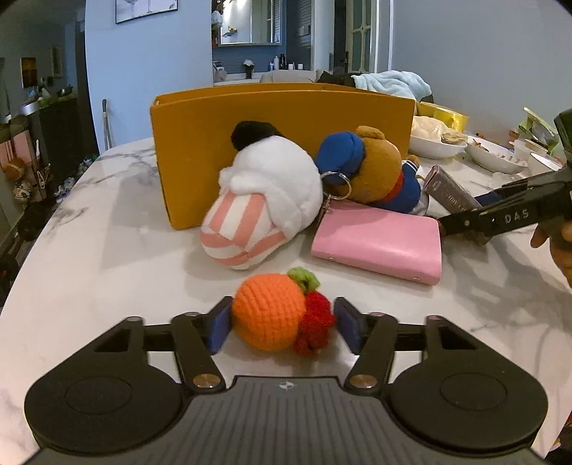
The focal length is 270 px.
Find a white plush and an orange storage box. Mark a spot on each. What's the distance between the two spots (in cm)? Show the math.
White plush: at (264, 200), depth ≈ 16.5 cm
Orange storage box: at (200, 140), depth ≈ 18.6 cm
Gap in the image plane ≈ 7.3 cm
Depth gap = 18.6 − 16.5 = 2.1 cm
Straight-line distance = √(gap in the image plane² + depth gap²) = √(7.3² + 2.1²) = 7.6 cm
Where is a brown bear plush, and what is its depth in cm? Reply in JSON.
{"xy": [375, 167], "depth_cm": 19.1}
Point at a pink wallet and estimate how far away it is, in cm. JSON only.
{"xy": [378, 243], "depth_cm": 18.0}
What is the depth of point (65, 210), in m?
0.260
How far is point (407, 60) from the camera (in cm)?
92.3
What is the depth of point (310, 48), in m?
1.591
